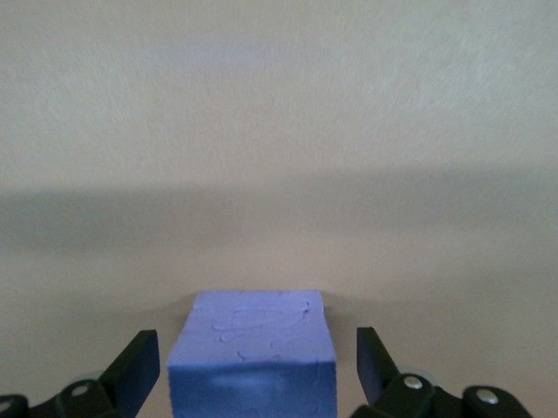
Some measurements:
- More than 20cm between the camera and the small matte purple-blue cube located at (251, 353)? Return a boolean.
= false
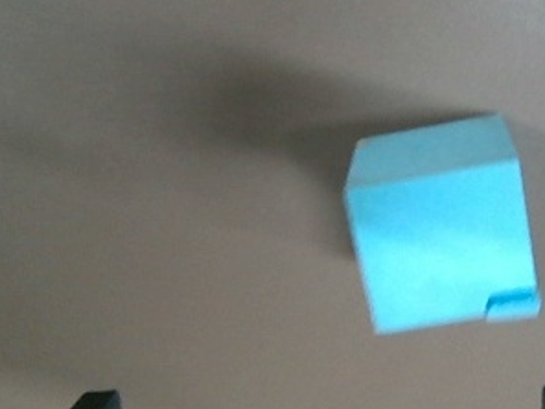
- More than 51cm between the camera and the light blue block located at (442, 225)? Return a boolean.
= false
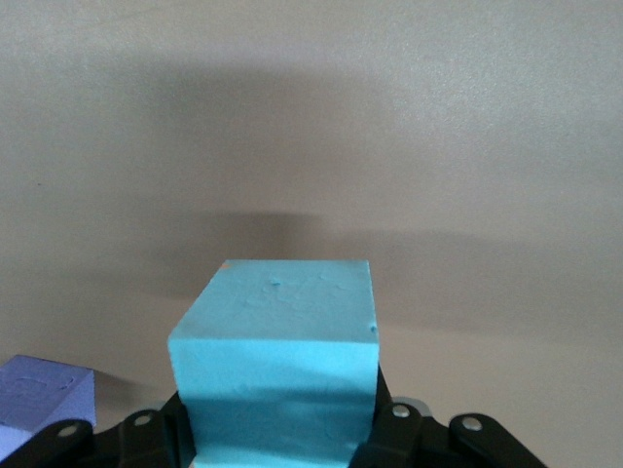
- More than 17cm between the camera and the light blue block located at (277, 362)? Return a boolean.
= false
